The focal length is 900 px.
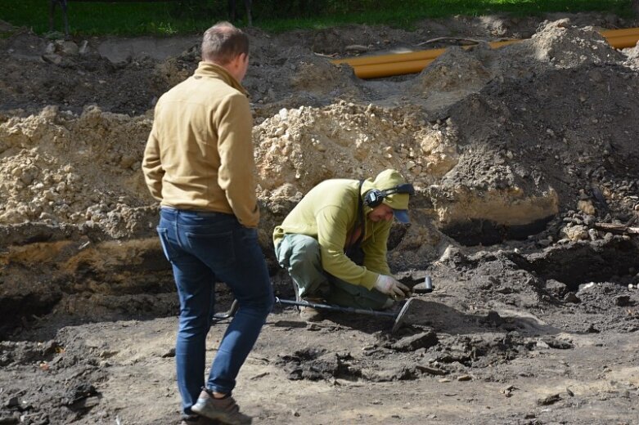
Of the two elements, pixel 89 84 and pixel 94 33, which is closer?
pixel 89 84

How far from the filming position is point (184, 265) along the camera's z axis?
4.21 metres

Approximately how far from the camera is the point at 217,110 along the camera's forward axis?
3.97m

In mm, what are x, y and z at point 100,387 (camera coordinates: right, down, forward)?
(-1243, 995, 5105)

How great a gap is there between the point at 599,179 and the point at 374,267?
3.26m

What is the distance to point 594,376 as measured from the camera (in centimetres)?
546

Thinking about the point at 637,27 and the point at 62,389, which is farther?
the point at 637,27

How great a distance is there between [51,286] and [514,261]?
379 cm

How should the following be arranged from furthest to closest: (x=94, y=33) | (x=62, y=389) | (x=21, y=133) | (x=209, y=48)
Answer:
1. (x=94, y=33)
2. (x=21, y=133)
3. (x=62, y=389)
4. (x=209, y=48)

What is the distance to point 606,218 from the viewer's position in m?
8.34

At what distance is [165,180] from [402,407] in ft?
5.96

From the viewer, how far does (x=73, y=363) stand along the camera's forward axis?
18.5 ft

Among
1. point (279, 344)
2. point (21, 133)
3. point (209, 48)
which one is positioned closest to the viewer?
point (209, 48)

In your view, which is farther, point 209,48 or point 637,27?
point 637,27

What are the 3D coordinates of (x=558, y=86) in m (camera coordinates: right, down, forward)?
(2.49, -1.32, 9.40)

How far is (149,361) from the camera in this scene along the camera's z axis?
5.62m

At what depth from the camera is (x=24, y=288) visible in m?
6.78

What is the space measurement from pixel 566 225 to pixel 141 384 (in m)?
4.53

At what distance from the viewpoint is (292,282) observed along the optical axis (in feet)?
23.8

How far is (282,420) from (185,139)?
157 cm

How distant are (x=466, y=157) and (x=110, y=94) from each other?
3.50 m

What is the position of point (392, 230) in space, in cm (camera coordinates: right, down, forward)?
(63, 15, 777)

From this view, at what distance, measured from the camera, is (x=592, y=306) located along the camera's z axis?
714 centimetres
